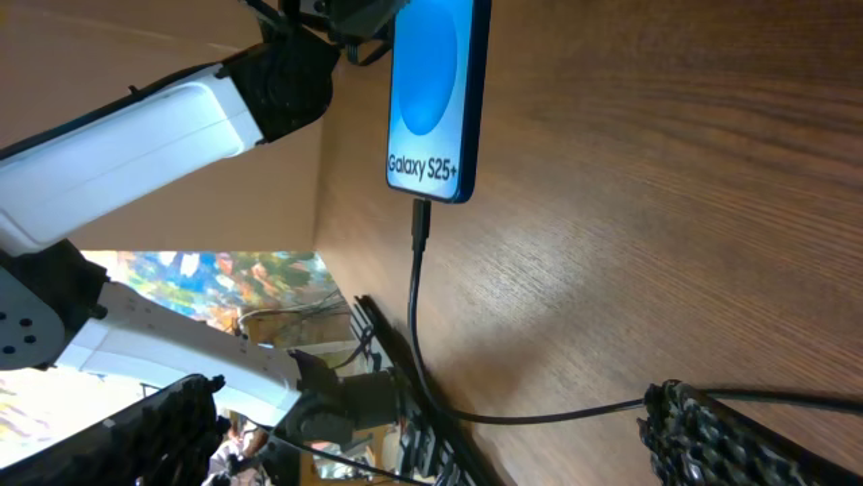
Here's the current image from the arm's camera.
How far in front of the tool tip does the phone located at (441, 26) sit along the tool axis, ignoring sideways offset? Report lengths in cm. roughly 12.4 cm
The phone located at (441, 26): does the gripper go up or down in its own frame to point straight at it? up
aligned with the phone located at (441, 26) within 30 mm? no
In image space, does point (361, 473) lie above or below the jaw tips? below
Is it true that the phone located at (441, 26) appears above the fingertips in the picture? yes
